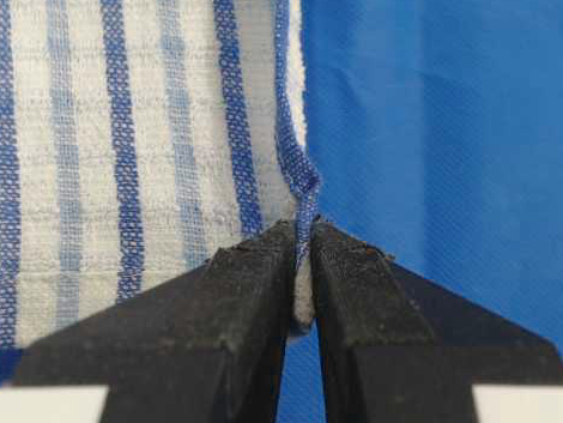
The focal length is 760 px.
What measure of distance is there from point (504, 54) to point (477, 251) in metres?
0.054

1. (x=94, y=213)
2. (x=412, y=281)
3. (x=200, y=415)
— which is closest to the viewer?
(x=200, y=415)

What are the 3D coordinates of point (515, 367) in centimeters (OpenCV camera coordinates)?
(2.5, 1.7, 8.1)

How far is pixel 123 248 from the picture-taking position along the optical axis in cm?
17.4

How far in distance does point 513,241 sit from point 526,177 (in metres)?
0.017

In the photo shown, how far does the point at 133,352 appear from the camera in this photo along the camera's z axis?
0.278 ft

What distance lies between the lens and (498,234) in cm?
19.6

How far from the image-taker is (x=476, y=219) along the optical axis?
0.196m

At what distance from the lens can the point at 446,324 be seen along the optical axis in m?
0.097

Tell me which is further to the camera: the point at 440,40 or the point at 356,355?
the point at 440,40

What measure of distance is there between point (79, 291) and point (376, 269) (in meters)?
0.076

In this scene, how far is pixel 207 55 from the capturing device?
0.185 meters

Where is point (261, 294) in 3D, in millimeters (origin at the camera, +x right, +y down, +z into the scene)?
(-3, 11, 106)

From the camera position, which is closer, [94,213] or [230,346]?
[230,346]

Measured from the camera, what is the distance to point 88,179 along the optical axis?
0.580 feet

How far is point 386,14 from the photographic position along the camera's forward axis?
20.1cm
